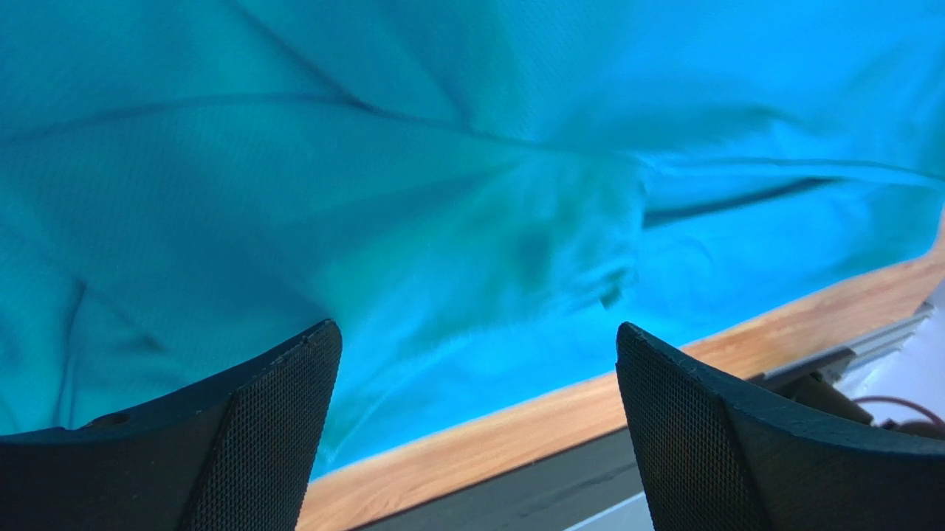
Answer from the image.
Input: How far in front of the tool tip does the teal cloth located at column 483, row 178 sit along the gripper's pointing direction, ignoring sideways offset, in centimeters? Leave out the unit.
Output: 5.0
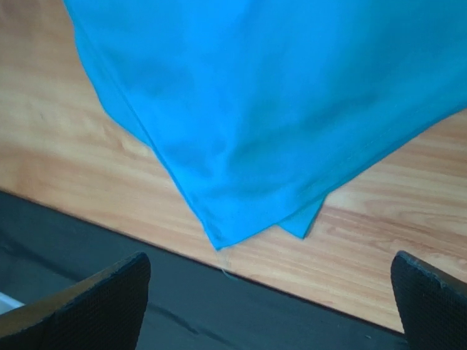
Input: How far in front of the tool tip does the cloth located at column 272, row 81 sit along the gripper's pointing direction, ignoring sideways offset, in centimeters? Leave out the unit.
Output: 12.1
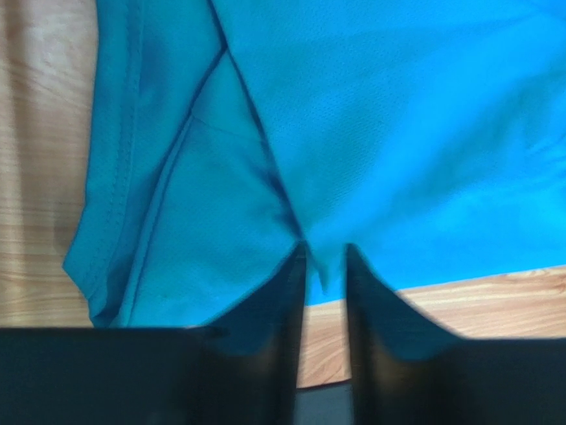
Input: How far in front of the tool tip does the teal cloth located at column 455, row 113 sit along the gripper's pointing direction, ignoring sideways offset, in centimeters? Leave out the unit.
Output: 7.8
